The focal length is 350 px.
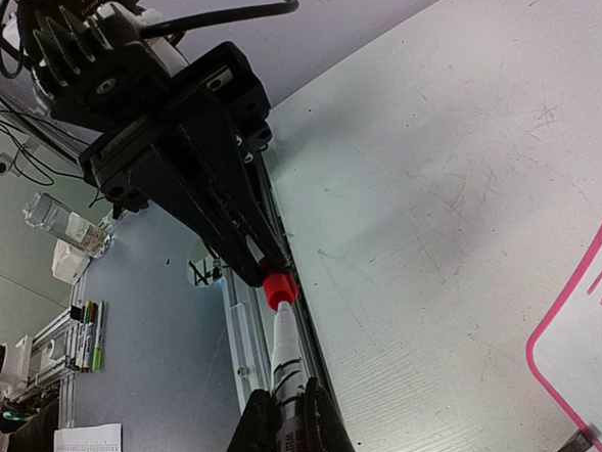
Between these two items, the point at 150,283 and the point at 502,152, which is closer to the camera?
the point at 502,152

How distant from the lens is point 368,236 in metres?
0.376

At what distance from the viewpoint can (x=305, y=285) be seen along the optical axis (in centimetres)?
39.0

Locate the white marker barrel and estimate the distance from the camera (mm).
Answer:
(289, 373), 99 mm

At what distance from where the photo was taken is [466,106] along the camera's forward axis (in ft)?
1.257

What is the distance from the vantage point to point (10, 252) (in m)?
1.300

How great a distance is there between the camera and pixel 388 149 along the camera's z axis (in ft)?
1.376

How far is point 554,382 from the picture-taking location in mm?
183

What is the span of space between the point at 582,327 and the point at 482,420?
11.6 cm

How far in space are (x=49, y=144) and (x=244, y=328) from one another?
0.543 metres

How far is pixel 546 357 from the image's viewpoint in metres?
0.189

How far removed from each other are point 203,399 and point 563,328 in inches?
14.74

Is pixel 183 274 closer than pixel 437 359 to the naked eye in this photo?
No

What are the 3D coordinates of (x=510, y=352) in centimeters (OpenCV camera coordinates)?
(17.2, 10.2, 24.1)

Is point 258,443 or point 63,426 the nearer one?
point 258,443

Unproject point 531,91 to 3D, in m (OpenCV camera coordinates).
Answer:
(0.276, -0.159, 0.337)

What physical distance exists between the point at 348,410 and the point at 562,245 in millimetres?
244

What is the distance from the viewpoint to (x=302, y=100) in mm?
581
